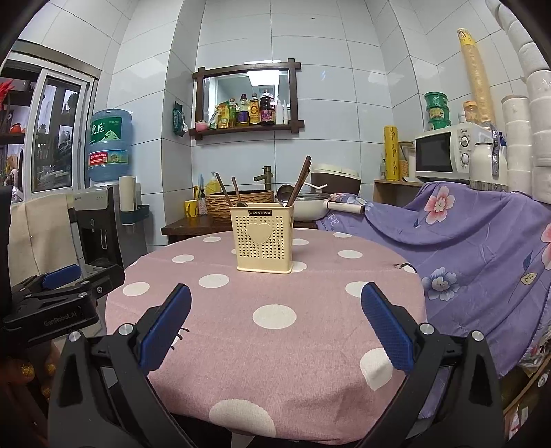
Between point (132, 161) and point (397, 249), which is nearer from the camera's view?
point (397, 249)

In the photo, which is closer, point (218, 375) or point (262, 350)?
point (218, 375)

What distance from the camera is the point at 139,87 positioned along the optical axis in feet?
2.924

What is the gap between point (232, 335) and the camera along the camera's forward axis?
275mm

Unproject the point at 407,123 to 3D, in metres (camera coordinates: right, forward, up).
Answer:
(0.880, 1.092, 0.653)

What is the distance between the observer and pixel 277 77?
1255 millimetres

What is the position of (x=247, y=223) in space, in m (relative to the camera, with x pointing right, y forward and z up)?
(-0.062, 0.472, -0.003)

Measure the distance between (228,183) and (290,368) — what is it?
1318 millimetres

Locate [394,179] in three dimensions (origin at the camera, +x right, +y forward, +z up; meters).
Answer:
(0.762, 1.177, 0.274)

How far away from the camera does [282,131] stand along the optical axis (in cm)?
132.8

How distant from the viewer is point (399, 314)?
7.6 cm

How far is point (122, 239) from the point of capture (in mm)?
856

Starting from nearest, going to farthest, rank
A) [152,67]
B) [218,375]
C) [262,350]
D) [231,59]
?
[218,375]
[262,350]
[152,67]
[231,59]

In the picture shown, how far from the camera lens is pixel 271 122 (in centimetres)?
121.3

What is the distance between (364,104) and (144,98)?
1463 mm

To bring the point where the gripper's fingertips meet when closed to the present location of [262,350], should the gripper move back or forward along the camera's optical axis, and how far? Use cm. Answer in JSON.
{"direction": "forward", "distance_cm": 11.5}

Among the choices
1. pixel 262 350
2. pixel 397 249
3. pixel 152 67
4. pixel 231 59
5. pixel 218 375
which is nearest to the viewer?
pixel 218 375

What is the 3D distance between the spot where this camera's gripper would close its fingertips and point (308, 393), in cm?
15.6

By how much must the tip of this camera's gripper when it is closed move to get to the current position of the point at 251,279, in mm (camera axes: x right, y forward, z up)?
(-52, 326, -89)

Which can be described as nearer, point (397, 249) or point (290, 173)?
point (397, 249)

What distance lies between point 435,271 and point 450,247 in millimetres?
101

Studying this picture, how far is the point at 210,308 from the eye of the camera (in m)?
0.344

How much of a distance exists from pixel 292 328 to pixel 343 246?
1.325 ft

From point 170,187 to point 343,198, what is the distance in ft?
3.101

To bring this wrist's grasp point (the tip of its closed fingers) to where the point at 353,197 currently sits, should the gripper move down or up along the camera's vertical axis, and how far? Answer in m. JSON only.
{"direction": "up", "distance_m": 0.154}

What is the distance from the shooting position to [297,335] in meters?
0.271

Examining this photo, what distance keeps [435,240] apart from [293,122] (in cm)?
106.9
